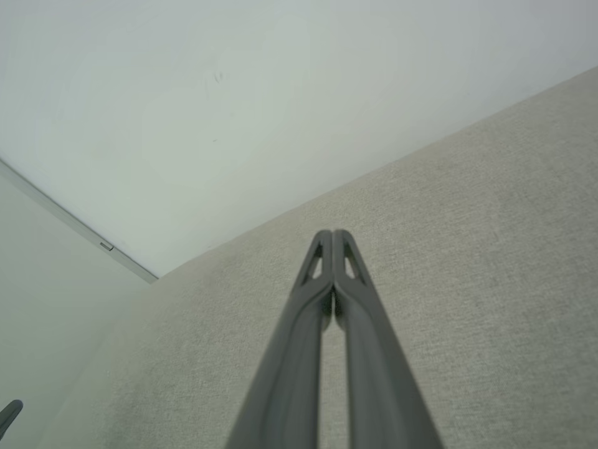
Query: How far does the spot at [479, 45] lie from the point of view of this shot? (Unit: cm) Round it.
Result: 47 centimeters
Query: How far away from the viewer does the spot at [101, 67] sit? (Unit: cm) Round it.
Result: 65 centimeters
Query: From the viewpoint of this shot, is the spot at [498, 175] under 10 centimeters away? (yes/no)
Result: no
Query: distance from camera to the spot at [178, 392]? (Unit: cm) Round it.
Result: 36 centimeters
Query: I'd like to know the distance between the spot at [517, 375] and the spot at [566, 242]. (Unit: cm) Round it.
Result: 10 centimeters
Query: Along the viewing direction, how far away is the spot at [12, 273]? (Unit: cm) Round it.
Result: 80 centimeters
